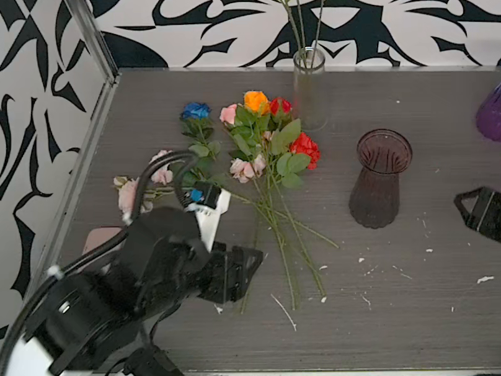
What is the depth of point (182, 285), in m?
0.551
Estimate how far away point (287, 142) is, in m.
1.039
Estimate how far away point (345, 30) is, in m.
1.194
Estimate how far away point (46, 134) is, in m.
1.010
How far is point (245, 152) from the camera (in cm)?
100.8
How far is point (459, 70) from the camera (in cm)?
129.1
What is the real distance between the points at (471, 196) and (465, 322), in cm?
27.7
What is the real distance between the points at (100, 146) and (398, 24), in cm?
78.4
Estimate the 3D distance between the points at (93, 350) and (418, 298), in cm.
59.9
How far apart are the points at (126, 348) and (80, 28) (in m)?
0.879
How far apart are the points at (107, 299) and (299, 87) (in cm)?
65.3
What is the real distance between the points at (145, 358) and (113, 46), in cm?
81.2
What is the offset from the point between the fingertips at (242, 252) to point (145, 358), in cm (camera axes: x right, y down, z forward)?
-13.5, 14.6, -2.2
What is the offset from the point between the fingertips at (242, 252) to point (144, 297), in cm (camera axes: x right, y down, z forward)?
-7.6, -0.6, -19.0
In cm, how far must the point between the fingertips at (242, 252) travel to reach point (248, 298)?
21.5
